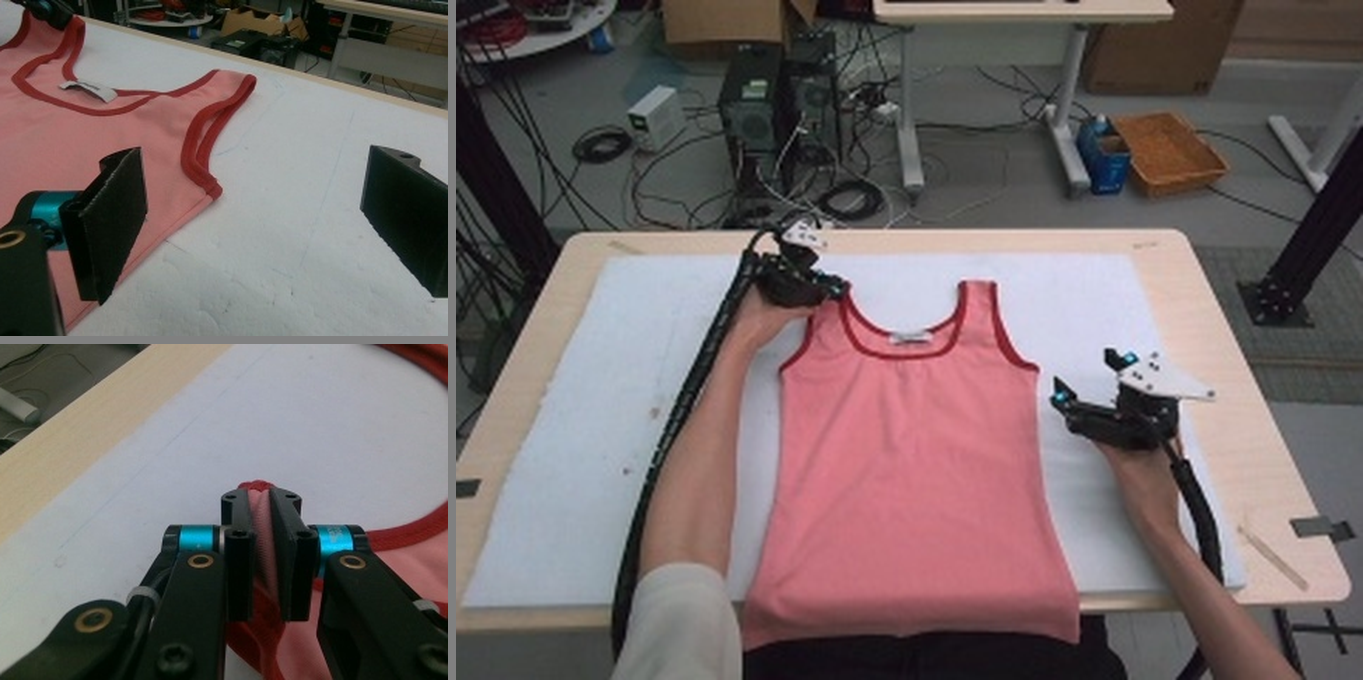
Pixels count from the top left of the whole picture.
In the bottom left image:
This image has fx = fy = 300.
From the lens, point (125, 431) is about 19.9 centimeters away.
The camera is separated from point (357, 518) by 14.1 centimeters.
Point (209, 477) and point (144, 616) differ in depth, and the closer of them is point (144, 616).
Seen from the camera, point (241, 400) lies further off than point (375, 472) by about 3.4 centimeters.
